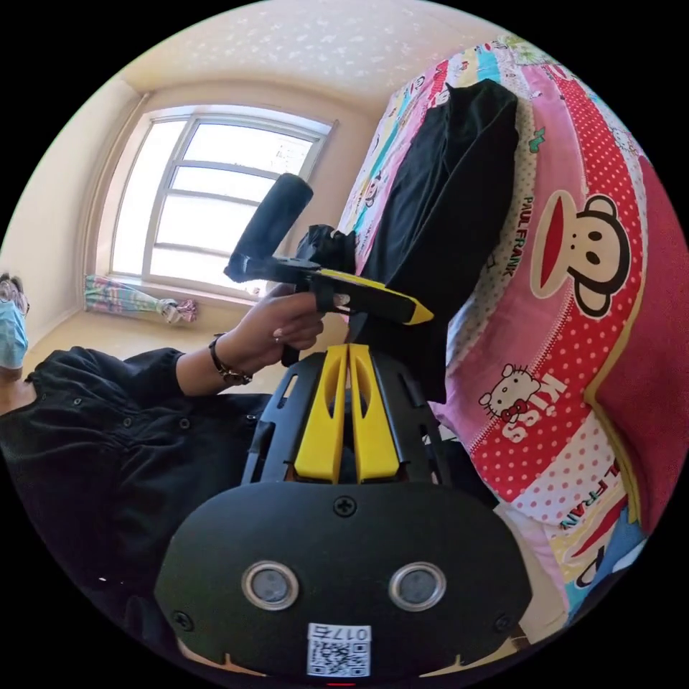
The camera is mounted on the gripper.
Q: Please compare pixel x=461, y=436 and pixel x=189, y=229 and say which is nearer to the camera.
A: Pixel x=461, y=436 is the nearer one.
Q: Please compare pixel x=372, y=457 and pixel x=207, y=306 and say which is nearer to the camera.
A: Pixel x=372, y=457 is the nearer one.
Q: Please compare pixel x=207, y=275 and pixel x=309, y=249 and say which is nearer to the camera.
A: Pixel x=309, y=249 is the nearer one.
Q: Pixel x=484, y=354 is how far from the camera?
A: I'd estimate 25.0 cm.
Q: I need the actual distance from pixel x=207, y=306 to pixel x=207, y=275, not the on-screen one.
A: Estimated: 32.2 cm.
